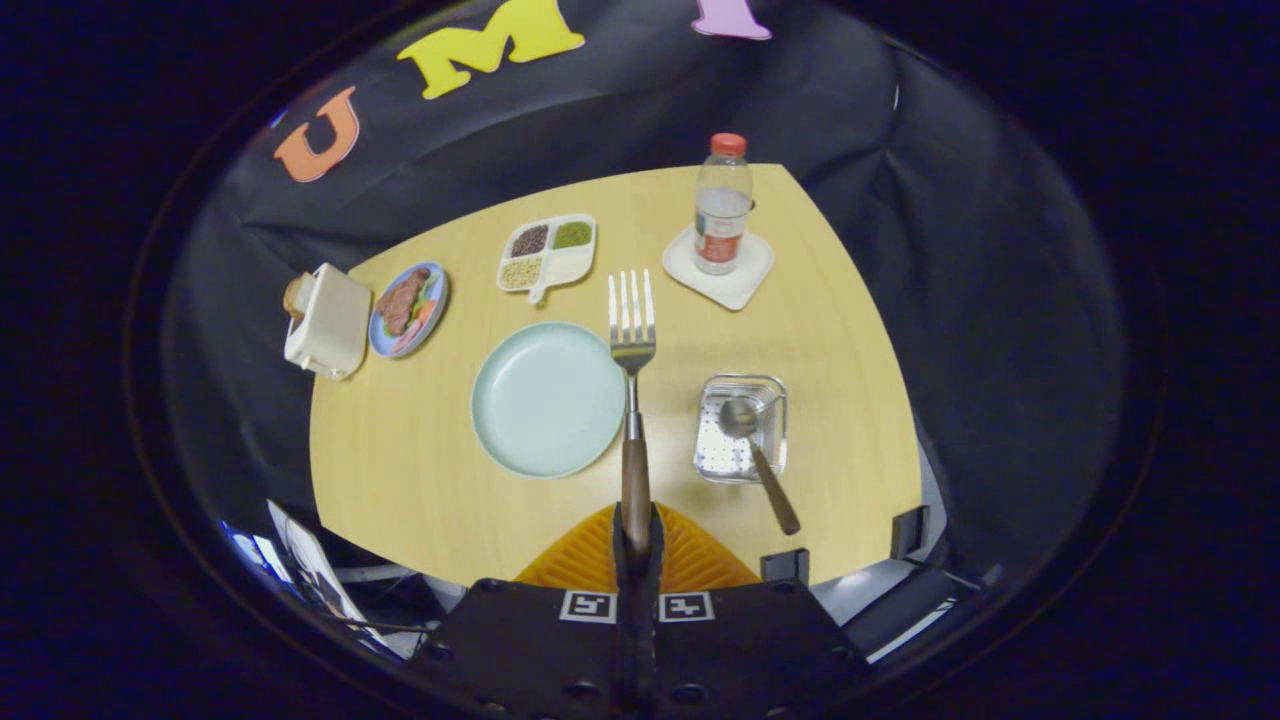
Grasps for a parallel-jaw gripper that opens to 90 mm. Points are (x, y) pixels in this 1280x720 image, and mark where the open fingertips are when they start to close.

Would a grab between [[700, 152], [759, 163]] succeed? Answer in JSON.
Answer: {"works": true}

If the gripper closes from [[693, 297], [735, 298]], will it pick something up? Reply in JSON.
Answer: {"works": false, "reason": "finger_hits_object"}

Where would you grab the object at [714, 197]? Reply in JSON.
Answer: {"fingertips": [[701, 151], [754, 157]]}

